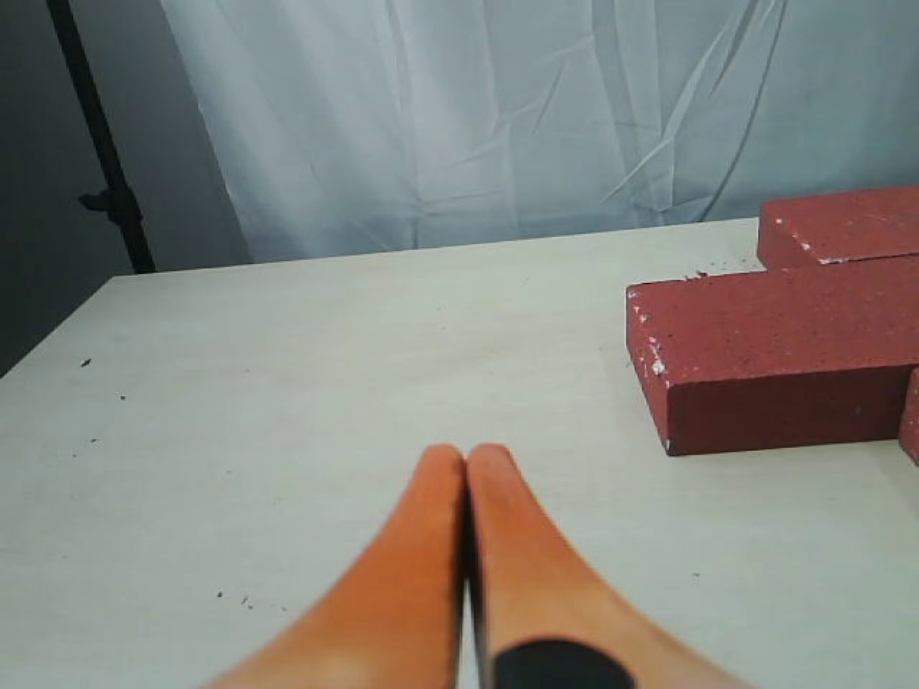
(1) In this image, is the brick at x=773, y=358 less than 27 inches from the tips of the fingers? Return a boolean.
Solution: True
